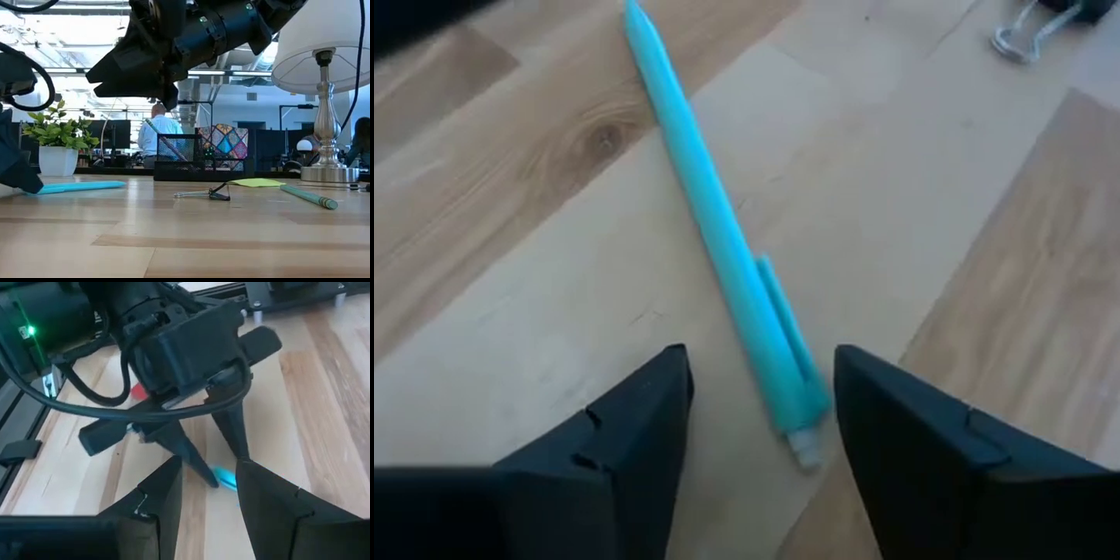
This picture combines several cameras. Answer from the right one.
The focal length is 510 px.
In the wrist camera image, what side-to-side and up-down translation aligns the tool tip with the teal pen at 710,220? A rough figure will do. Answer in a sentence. Correction is 1 cm to the left and 3 cm up.
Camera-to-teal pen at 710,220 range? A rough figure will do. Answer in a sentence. I'd say 10 cm.
